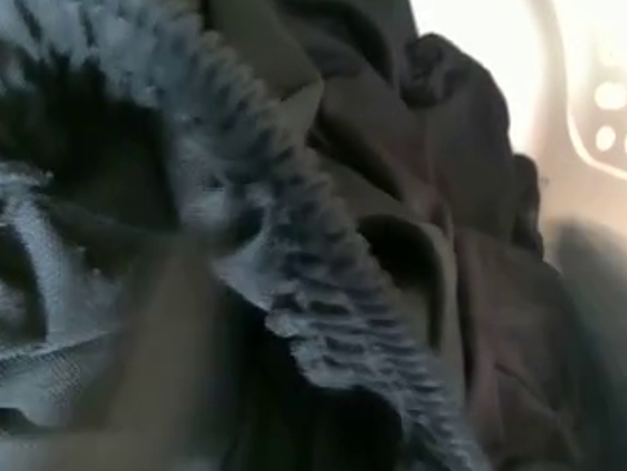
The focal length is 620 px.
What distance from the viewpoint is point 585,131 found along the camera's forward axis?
1.528 ft

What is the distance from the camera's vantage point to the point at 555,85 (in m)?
0.484

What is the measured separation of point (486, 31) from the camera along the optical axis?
46.9cm

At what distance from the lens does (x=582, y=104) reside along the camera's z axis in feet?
1.544

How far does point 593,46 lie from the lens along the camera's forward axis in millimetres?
459
